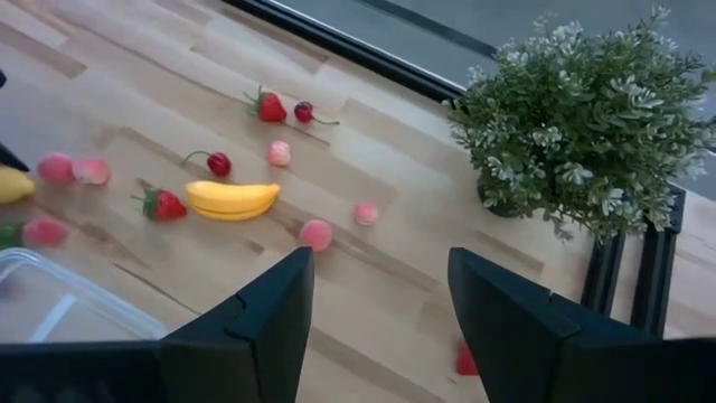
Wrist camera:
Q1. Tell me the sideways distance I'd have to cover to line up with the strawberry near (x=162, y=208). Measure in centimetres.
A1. 20.2 left

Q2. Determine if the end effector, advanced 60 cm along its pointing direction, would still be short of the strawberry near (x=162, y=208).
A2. no

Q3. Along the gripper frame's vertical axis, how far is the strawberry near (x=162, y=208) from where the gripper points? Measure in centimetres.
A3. 7.8 down

